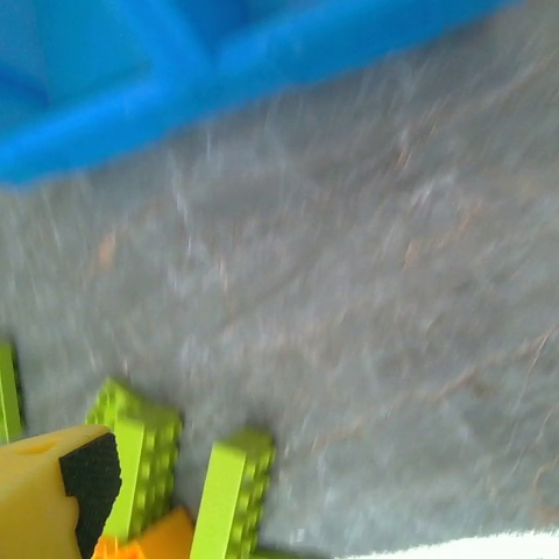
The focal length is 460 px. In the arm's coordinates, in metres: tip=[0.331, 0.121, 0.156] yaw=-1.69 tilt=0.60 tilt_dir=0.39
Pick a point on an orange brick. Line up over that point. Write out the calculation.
Orange brick: at (154, 536)
Spot straight below the gripper: (431, 363)
Error right in the image: about -0.145 m
Error up in the image: about -0.095 m
Image right, in the arm's axes = (cos(yaw), sin(yaw)) = (cos(-1.69), sin(-1.69)) = (-0.119, -0.993)
Image up, in the arm's axes = (-sin(yaw), cos(yaw)) = (0.993, -0.119)
Move = error right * image right + error up * image up = -0.145 * (-0.119, -0.993) + (-0.095) * (0.993, -0.119) = (-0.077, 0.155) m
Target = tip + move = (0.331, 0.121) + (-0.077, 0.155) = (0.254, 0.276) m
Distance to move = sqrt((-0.077)^2 + 0.155^2) = 0.173 m
Already lined up (within 0.02 m)? 0.173 >= 0.02, so no
